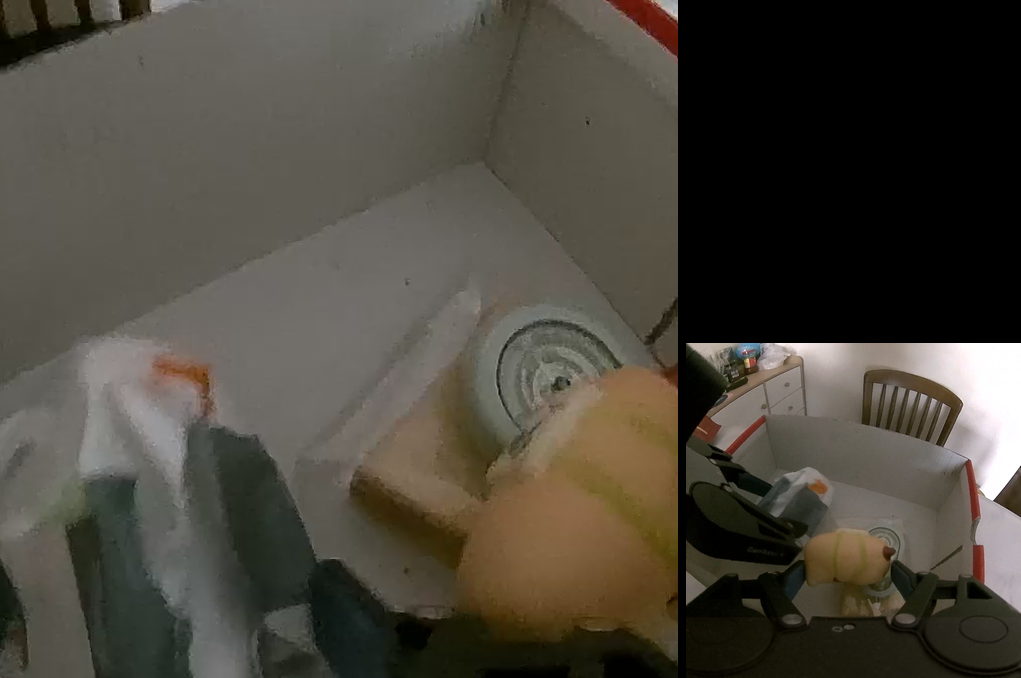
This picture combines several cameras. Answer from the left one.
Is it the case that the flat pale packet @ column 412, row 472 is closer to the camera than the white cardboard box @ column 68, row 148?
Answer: No
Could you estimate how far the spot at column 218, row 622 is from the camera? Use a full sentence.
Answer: The distance from the camera to the spot at column 218, row 622 comes out to 11.6 cm.
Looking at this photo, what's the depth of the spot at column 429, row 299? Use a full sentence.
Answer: The spot at column 429, row 299 is at a depth of 25.5 cm.
